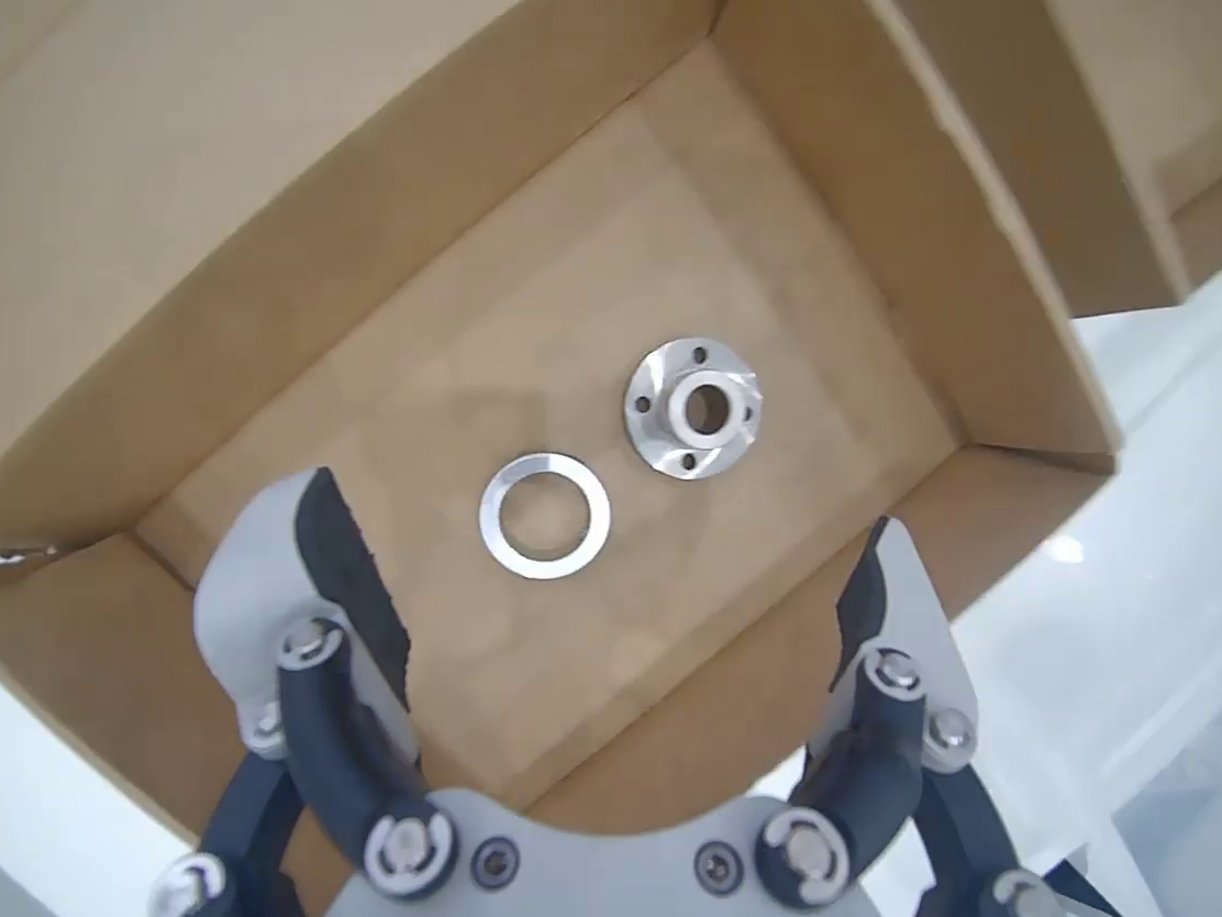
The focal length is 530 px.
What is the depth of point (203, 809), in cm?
15.7
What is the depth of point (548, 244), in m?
0.201
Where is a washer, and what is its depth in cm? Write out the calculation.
Location: (532, 464)
Endpoints: (479, 515), (610, 515)
Size in pixels = 610 - 479 = 131 px
True size ~ 5.0 cm
Depth = focal length * true size / size in pixels = 530 * 5.0 / 131 = 20.2 cm
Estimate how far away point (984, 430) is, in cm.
21.8
